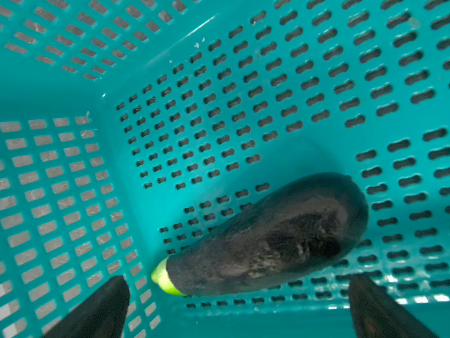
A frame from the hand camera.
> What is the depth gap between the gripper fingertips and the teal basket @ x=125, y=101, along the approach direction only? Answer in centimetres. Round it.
Approx. 11 centimetres
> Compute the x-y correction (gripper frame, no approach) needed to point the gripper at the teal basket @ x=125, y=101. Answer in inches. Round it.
Left 3 inches / up 2 inches
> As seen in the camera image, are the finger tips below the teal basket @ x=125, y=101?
Yes
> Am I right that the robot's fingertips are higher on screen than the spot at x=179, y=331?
Yes
